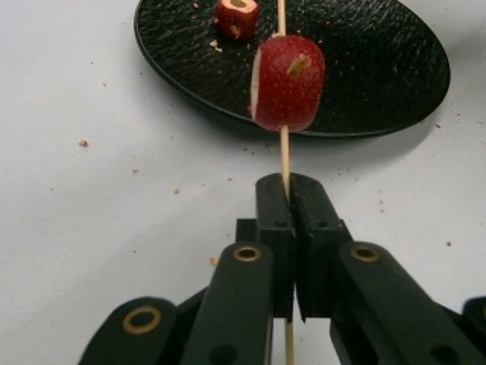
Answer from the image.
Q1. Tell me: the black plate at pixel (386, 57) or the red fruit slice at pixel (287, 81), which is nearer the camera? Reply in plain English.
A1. The closer one is the red fruit slice.

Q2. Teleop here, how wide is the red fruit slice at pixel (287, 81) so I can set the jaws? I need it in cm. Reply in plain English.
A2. It measures about 2.1 centimetres.

